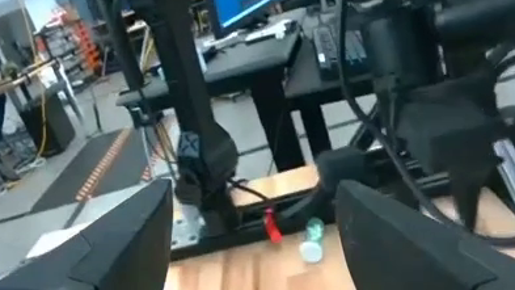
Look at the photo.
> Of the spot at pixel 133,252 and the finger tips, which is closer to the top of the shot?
the finger tips
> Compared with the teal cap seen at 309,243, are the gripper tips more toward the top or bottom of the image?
top
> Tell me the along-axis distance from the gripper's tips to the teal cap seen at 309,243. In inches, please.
13.7 inches
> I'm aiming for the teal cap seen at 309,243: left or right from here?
right
